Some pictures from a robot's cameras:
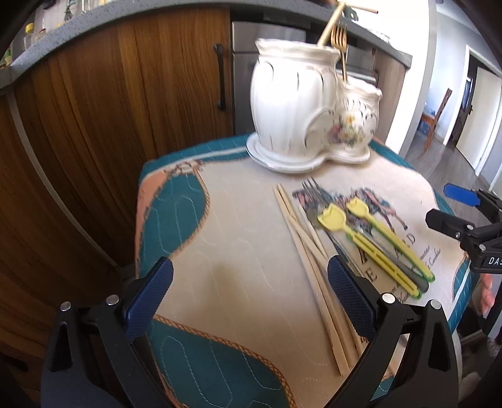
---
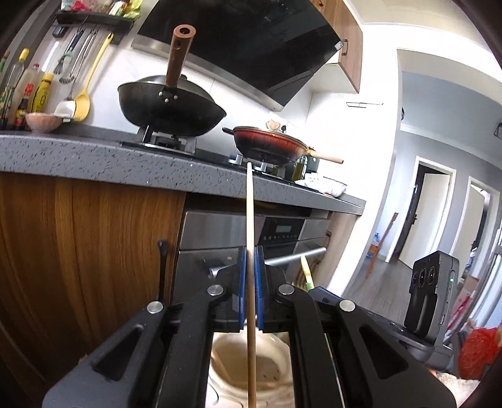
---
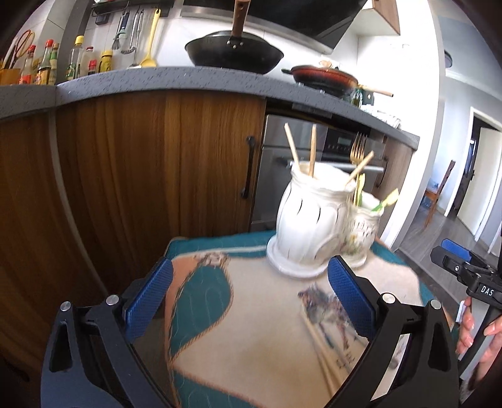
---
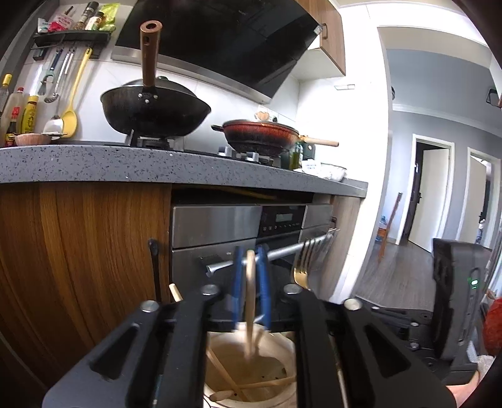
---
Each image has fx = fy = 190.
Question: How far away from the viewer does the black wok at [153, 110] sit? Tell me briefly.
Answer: 378 millimeters.

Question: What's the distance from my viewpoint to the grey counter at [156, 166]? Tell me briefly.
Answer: 230 millimeters, roughly.

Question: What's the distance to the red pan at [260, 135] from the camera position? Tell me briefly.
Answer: Looks like 656 millimeters.

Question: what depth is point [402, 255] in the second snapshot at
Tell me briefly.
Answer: Looks like 3006 millimeters.

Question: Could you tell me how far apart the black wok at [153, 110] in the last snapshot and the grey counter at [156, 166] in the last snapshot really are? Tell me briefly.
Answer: Straight line: 253 millimeters.

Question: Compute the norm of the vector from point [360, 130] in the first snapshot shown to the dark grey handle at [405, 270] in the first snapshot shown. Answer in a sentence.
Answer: The distance is about 162 millimeters.

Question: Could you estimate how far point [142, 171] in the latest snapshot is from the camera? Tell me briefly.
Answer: Roughly 219 millimeters.

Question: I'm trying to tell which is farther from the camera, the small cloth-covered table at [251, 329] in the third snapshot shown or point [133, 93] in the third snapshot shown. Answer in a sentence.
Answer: Point [133, 93] in the third snapshot shown is further.

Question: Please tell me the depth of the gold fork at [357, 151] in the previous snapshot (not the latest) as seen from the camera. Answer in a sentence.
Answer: It's roughly 303 millimeters from the lens.

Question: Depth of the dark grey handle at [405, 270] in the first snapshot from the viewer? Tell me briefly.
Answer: 138 millimeters.

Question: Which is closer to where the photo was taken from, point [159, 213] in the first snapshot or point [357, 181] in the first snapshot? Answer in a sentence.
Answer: Point [159, 213] in the first snapshot sits closer.

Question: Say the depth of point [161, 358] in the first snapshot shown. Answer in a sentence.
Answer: Its depth is about 94 millimeters.

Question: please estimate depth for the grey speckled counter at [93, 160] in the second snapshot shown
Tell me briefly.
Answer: Estimated at 170 millimeters.

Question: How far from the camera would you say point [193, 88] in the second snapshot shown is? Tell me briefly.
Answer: Looks like 411 millimeters.

